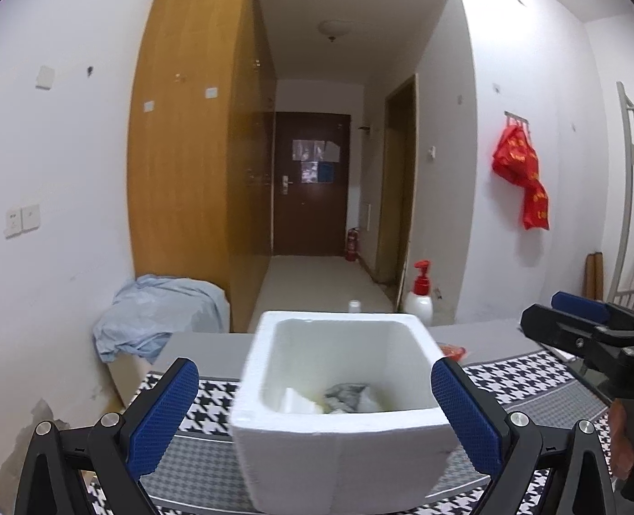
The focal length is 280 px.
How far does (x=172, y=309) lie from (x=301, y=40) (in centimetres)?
272.7

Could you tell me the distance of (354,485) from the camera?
0.167 meters

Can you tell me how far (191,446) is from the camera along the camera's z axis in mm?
271

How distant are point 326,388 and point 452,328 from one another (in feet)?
1.358

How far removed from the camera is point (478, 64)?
1.094 metres

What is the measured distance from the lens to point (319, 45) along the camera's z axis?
2329 millimetres

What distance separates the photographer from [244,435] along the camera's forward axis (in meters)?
0.149

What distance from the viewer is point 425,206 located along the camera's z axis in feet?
6.234

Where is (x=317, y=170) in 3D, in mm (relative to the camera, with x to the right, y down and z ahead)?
(11, -1213, 3764)

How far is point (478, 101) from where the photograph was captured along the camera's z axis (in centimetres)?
115.6

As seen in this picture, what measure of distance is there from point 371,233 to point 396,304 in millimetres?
1157

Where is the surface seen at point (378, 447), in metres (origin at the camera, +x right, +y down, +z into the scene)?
(0.042, 0.127, 0.153)

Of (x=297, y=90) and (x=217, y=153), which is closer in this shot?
(x=217, y=153)

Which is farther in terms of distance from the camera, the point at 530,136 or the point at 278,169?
the point at 278,169

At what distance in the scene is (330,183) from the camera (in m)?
3.826

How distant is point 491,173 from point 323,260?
2749 millimetres

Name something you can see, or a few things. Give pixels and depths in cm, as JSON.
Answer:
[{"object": "white foam box", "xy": [340, 452], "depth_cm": 15.3}, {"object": "houndstooth cloth", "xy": [203, 420], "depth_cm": 32.0}, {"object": "crumpled grey cloth", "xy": [346, 395], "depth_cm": 31.7}, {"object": "desk", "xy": [203, 348], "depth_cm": 49.9}]
